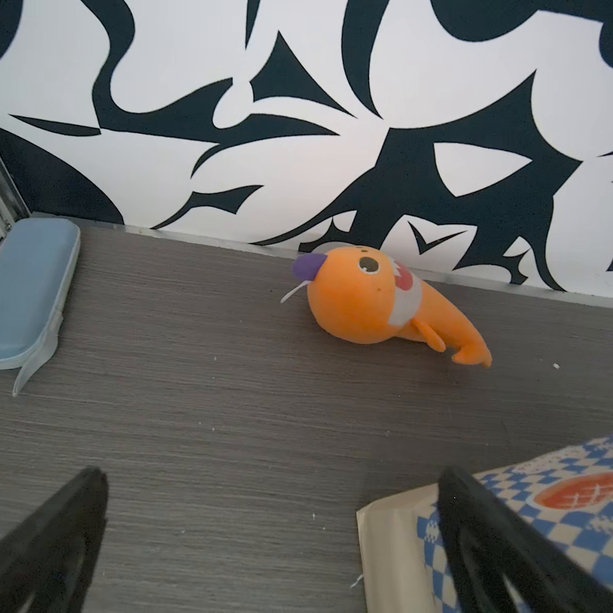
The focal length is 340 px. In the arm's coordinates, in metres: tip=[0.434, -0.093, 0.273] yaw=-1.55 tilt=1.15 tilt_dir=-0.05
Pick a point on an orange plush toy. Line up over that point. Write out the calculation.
Orange plush toy: pixel (373, 303)
Going straight down, the gripper lands at: (223, 556)
Gap right in the picture ≈ 0.132 m
Gap up in the picture ≈ 0.189 m
Picture right, in the arm's axes = (cos(yaw), sin(yaw)) = (cos(-1.55), sin(-1.55)) = (0.021, -1.000)
Picture up, in the arm's axes = (-sin(yaw), cos(yaw)) = (1.000, 0.021)
Move = gap right × picture right + gap up × picture up = 0.132 × (0.021, -1.000) + 0.189 × (1.000, 0.021) = (0.192, -0.128) m
New position = tip + move = (0.434, -0.093) + (0.192, -0.128) = (0.626, -0.221) m
Distance to move = √(0.192² + (-0.128)²) = 0.231 m
Lined up before moving (within 0.02 m)? 0.231 ≥ 0.02, so no
